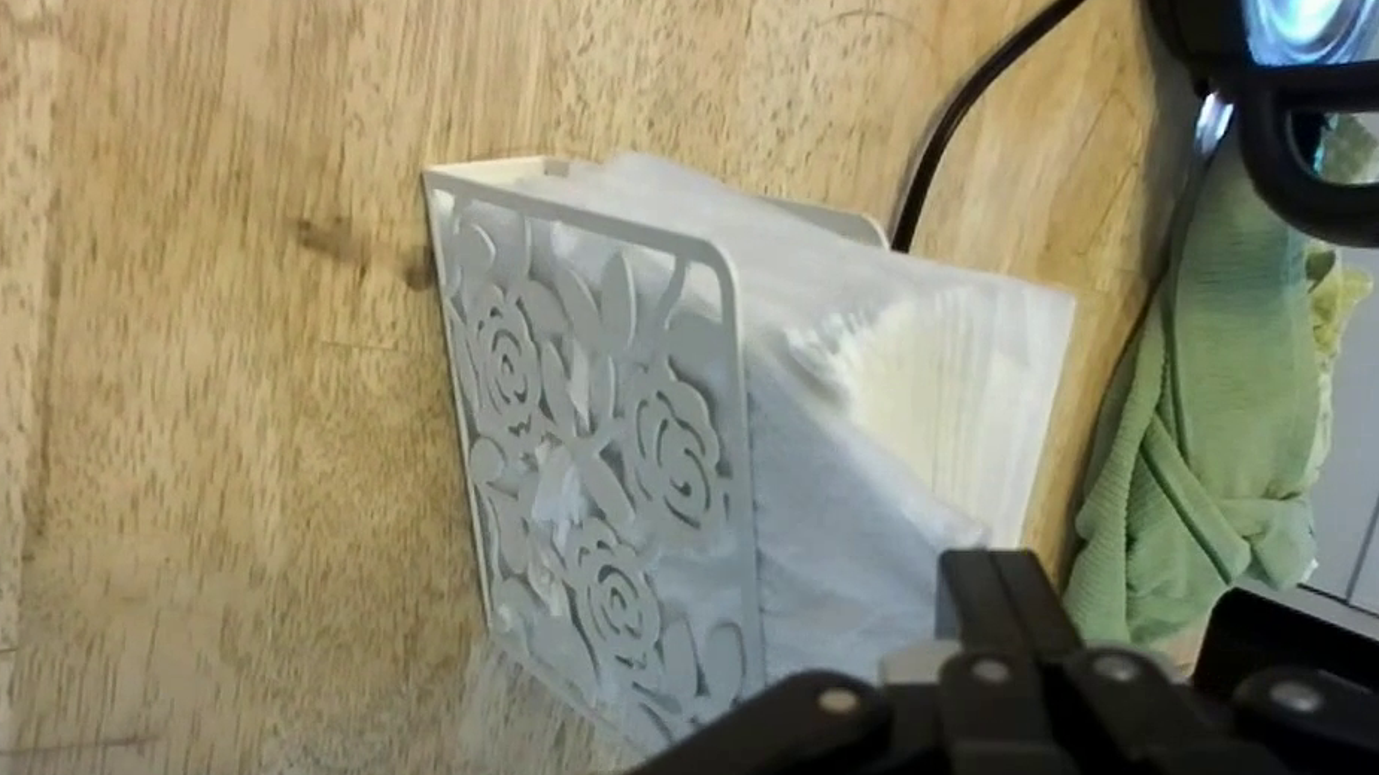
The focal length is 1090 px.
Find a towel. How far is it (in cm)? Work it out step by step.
Position in the image: (1215, 422)
Edges: (1113, 385), (1329, 428)
Size in the image = √((1329 - 1113)² + (428 - 385)²) = 220 px
Real size ≈ 12.0 cm
Depth = focal length · real size / size in the image = 1090 · 12.0 / 220 = 59.5 cm
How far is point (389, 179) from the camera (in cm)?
30.1
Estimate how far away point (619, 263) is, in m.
0.23
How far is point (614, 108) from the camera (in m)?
0.34
